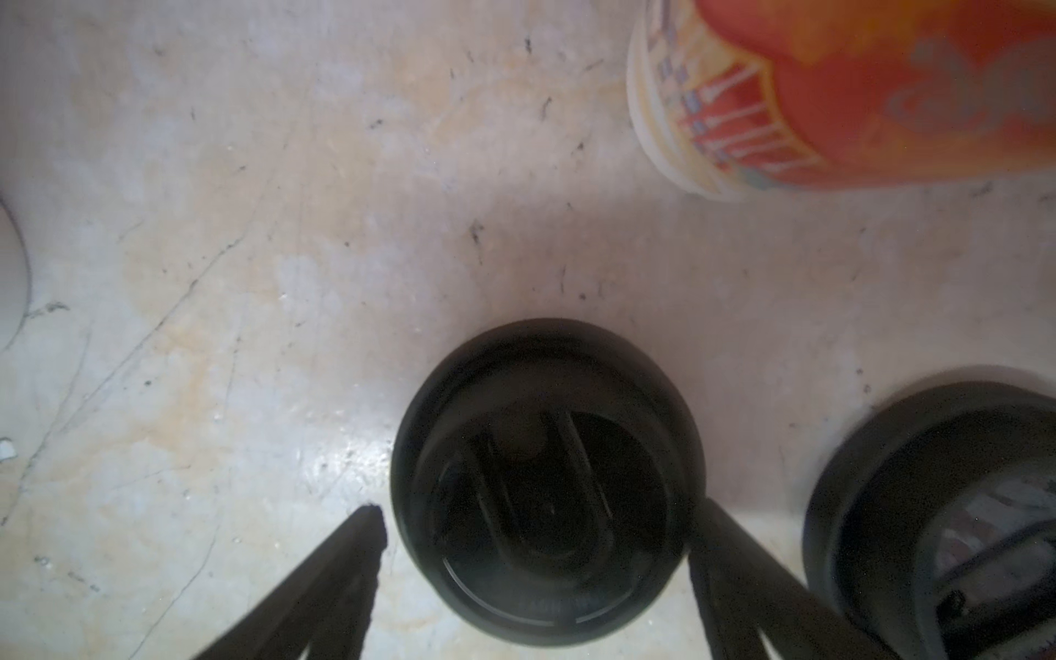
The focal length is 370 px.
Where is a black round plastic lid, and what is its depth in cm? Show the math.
Pixel: (548, 463)
Opposite edges: (455, 609), (639, 352)
Span in pixels = √((639 − 455)² + (609 − 352)²) = 316 px
Real span ≈ 8.2 cm
Distance = focal length × real span / span in pixels = 370 × 8.2 / 316 = 9.6 cm
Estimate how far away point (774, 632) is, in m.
0.062
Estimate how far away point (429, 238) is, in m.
0.103
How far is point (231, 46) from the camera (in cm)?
9.5
